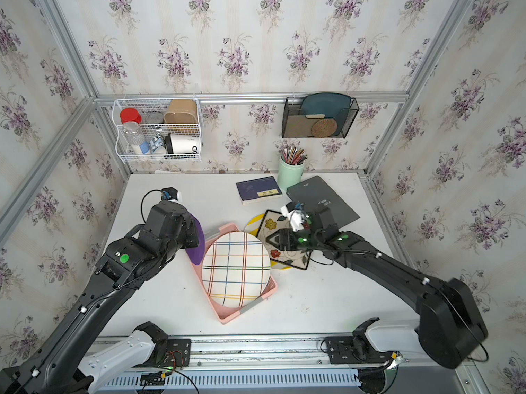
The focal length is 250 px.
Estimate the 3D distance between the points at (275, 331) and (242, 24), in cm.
98.6
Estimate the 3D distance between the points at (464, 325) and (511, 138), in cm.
53.3
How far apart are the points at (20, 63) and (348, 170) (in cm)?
129.6
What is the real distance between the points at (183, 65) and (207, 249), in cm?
66.8
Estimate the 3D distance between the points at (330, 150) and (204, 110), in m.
0.609
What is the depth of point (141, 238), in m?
0.478
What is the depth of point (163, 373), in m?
0.705
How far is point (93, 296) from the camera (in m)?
0.405
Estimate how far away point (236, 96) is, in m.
0.985
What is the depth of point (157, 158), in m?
0.996
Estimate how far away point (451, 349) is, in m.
0.417
